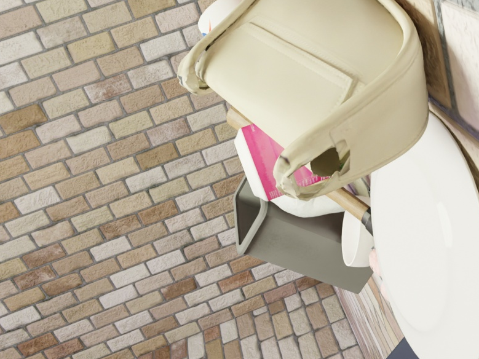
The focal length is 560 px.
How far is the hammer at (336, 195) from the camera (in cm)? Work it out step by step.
Edge pixels: (228, 110), (372, 221)
True size across the view ≈ 23.8 cm
Size in pixels = √((372 − 228)² + (221 − 110)²) = 182 px
Depth = focal length × true size ÷ size in pixels = 560 × 23.8 ÷ 182 = 73.2 cm
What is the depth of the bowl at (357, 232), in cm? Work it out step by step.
Edge pixels: (358, 196), (357, 267)
True size across the view ≈ 10.5 cm
Size in pixels = √((358 − 357)² + (267 − 196)²) = 71 px
Depth = focal length × true size ÷ size in pixels = 560 × 10.5 ÷ 71 = 82.8 cm
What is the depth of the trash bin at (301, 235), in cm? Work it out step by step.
Edge pixels: (234, 219), (371, 269)
True size across the view ≈ 24.8 cm
Size in pixels = √((371 − 234)² + (269 − 219)²) = 146 px
Depth = focal length × true size ÷ size in pixels = 560 × 24.8 ÷ 146 = 95.1 cm
